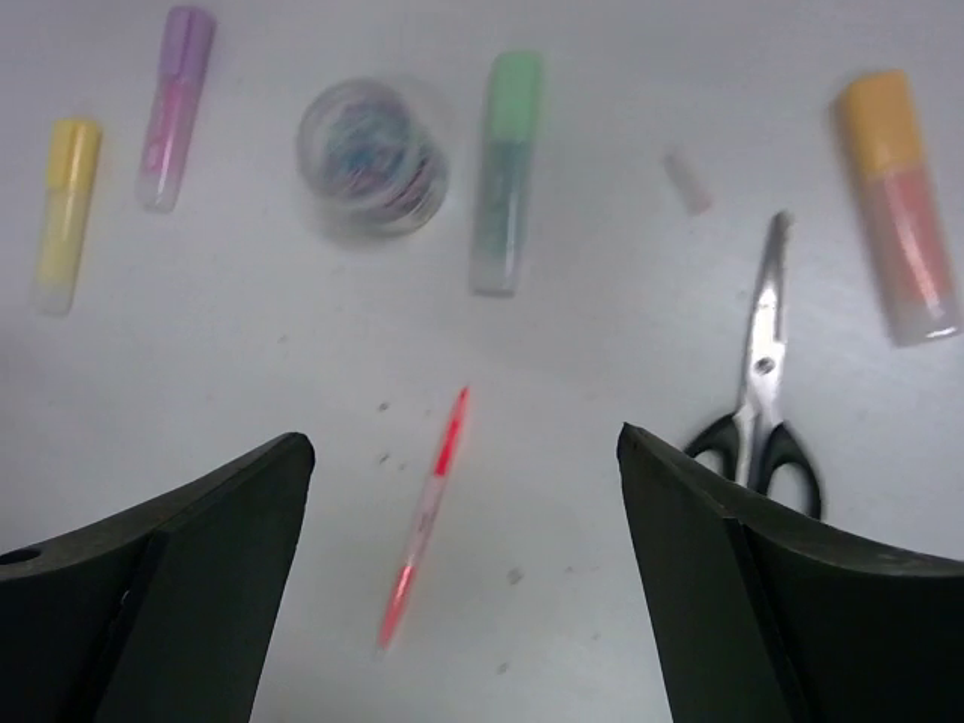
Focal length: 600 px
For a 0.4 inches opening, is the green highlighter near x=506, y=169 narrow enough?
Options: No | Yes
No
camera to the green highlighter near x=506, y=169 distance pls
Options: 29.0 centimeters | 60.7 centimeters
29.0 centimeters
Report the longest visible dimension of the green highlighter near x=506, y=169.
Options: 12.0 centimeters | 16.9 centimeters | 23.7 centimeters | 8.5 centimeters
12.0 centimeters
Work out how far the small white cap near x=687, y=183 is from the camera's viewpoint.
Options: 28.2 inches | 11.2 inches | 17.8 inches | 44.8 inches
11.2 inches
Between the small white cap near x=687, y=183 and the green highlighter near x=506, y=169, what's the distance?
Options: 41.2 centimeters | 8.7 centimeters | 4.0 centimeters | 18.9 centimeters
8.7 centimeters
